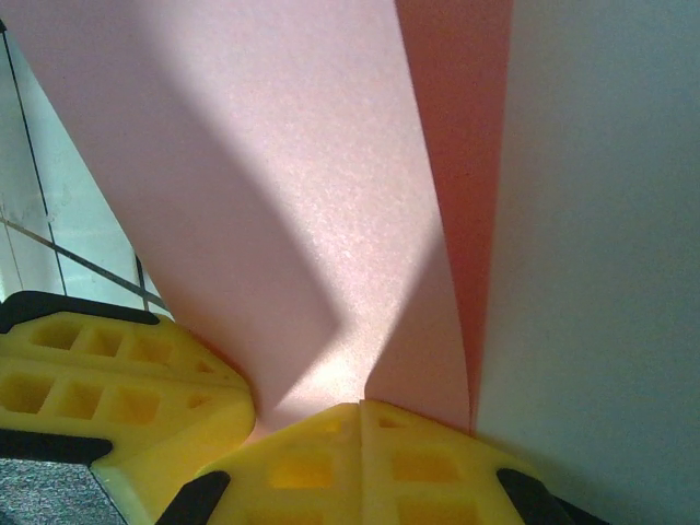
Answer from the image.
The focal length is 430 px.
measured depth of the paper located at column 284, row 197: 0.086 m
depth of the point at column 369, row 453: 0.068 m
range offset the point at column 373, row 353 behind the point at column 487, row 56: 0.029 m
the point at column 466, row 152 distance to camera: 0.062 m
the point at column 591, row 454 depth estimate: 0.063 m
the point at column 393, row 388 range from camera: 0.085 m
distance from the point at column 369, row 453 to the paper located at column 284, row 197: 0.049 m
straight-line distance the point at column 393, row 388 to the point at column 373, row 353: 0.008 m
